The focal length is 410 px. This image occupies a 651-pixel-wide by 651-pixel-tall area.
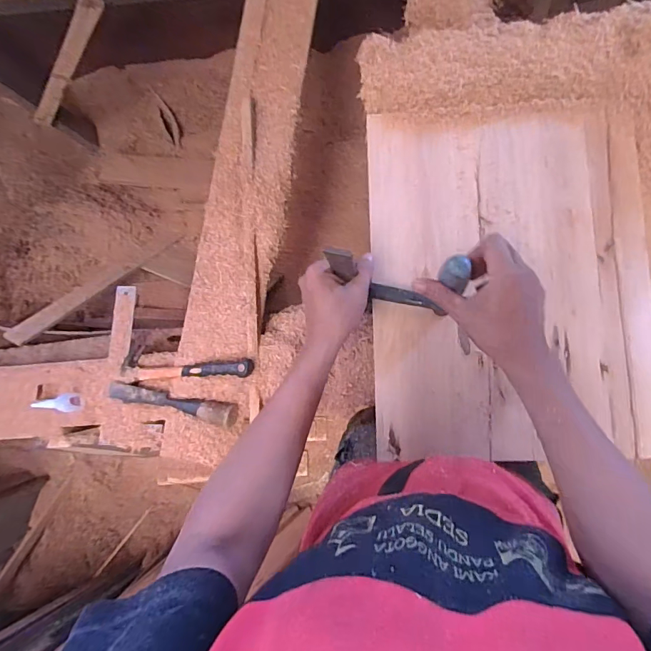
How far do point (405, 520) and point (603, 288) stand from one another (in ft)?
1.461

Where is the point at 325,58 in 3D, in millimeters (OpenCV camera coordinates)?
(5, -900, 1342)

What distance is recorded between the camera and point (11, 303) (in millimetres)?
1376

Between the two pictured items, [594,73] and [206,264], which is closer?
[594,73]

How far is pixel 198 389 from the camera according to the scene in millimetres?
809

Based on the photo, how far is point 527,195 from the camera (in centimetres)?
56.6

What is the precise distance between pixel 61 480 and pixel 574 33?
74.81 inches

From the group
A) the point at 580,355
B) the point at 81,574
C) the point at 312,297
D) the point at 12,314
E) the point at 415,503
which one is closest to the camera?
the point at 415,503

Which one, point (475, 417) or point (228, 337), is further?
point (228, 337)

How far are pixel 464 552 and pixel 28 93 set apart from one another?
2.117 meters

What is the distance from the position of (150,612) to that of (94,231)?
135.9cm

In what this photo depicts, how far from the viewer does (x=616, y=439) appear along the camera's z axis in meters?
0.526

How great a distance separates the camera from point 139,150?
1.665 meters

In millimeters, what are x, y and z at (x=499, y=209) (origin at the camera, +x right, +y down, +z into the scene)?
(260, -174, 574)

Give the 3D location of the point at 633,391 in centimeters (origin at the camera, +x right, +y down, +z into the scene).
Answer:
(42.8, 9.1, 52.5)

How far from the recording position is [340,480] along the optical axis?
56.4 cm

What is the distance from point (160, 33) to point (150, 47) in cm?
6.4

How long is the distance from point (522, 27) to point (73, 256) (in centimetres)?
136.8

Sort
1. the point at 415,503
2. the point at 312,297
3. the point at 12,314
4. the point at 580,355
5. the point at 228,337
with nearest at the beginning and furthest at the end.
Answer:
the point at 415,503 → the point at 312,297 → the point at 580,355 → the point at 228,337 → the point at 12,314

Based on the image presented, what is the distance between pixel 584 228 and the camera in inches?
21.53

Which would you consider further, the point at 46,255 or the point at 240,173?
the point at 46,255

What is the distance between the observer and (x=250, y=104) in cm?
83.0

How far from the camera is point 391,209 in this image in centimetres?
60.4
